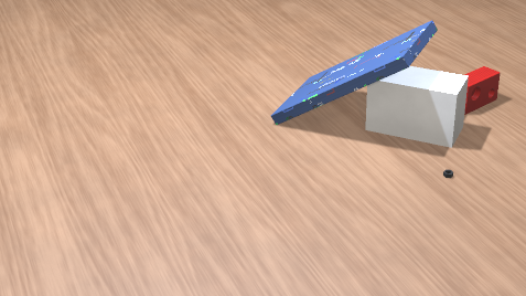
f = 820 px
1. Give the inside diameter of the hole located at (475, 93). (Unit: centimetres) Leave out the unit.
1.9
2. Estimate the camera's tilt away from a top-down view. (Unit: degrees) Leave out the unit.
60
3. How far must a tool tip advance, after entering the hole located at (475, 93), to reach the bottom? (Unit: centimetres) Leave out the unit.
0.8
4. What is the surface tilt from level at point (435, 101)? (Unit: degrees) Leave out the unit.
90
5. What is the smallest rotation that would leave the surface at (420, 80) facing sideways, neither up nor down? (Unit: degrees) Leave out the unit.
90
